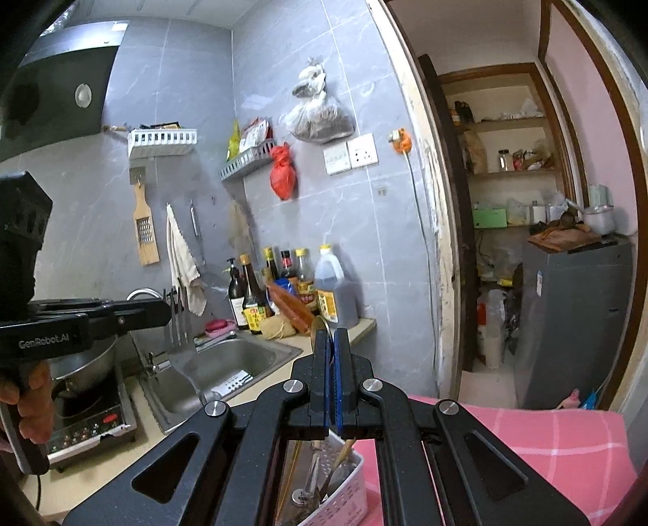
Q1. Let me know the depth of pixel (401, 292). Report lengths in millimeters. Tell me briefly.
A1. Pixel (401, 292) sits 680 millimeters from the camera.

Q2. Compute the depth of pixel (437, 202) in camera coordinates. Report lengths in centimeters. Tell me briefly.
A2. In camera coordinates, pixel (437, 202) has a depth of 56.6 centimeters.

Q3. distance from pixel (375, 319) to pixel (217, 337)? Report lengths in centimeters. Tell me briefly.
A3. As the crow flies, pixel (375, 319) to pixel (217, 337) is 55.1 centimeters.

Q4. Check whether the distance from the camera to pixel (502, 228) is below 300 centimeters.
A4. yes

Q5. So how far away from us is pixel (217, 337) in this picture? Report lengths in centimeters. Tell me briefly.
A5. In this image, the depth of pixel (217, 337) is roughly 81.0 centimeters.

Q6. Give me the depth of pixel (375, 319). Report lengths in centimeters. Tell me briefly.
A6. The distance between the lens and pixel (375, 319) is 75.5 centimeters.

